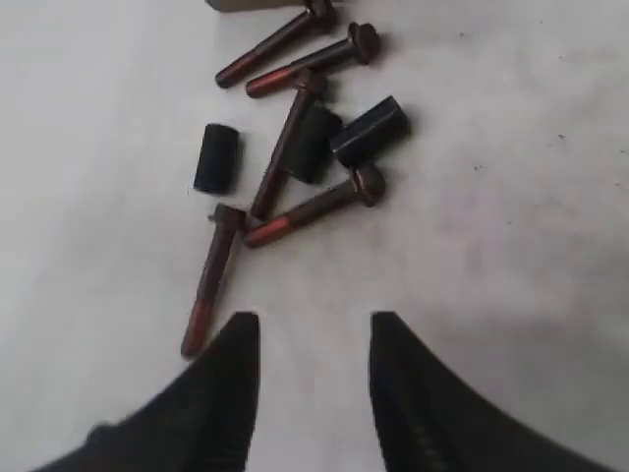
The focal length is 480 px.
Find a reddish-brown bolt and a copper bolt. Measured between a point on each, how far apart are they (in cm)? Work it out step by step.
Reddish-brown bolt: at (230, 218), depth ≈ 23.3 cm
Copper bolt: at (311, 86), depth ≈ 22.8 cm
Gap across the image ≈ 7.4 cm
Depth gap = 23.3 − 22.8 = 0.5 cm
Total distance = √(gap across the image² + depth gap²) = √(7.4² + 0.5²) = 7.4 cm
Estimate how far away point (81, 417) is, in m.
0.258
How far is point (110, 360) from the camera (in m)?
0.258
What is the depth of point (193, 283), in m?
0.246
